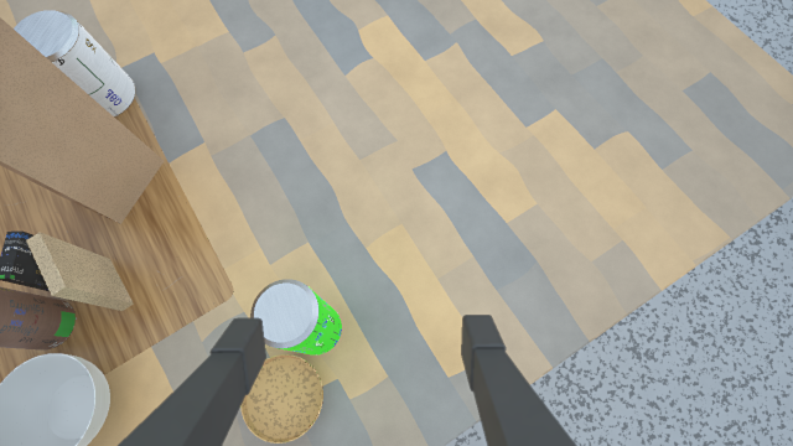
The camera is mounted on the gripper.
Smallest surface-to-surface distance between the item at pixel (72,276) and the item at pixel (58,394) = 1.9 in
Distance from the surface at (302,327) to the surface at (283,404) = 6.0 in
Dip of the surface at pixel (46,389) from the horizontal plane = 49 deg
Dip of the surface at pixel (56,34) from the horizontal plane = 0 deg
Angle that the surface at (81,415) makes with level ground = 0 deg
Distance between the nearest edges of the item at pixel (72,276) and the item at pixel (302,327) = 7.0 in
